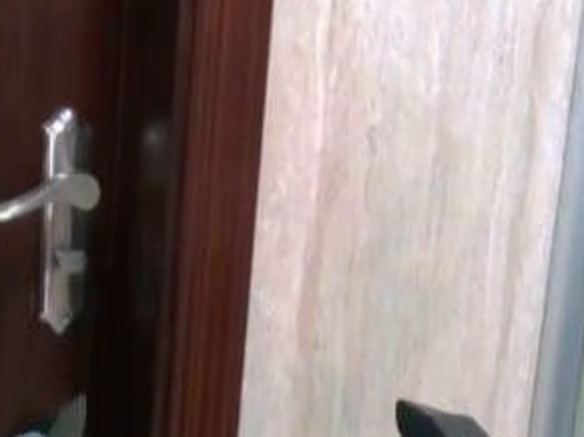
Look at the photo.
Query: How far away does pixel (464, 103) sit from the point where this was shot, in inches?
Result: 28.8 in.
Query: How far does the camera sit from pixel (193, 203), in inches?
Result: 20.5 in.
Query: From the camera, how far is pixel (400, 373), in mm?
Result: 720 mm.
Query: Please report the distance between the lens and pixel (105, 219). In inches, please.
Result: 22.9 in.
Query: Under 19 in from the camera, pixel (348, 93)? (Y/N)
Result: N.
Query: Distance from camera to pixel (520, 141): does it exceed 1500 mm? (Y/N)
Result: N.
